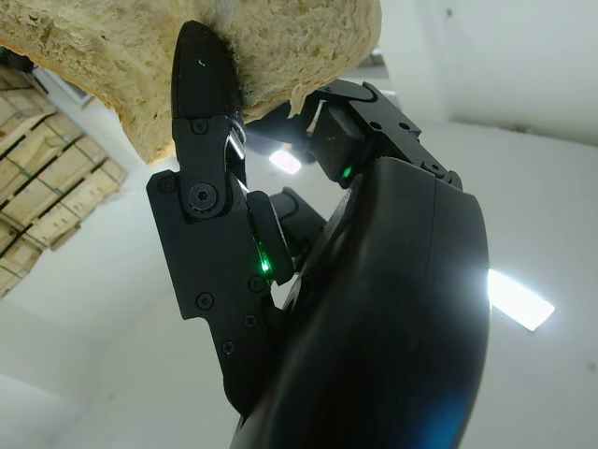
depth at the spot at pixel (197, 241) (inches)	3.0
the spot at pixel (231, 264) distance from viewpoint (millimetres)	75
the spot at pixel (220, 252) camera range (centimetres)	7.5
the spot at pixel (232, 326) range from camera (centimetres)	7.3
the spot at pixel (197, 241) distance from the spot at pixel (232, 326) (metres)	0.024
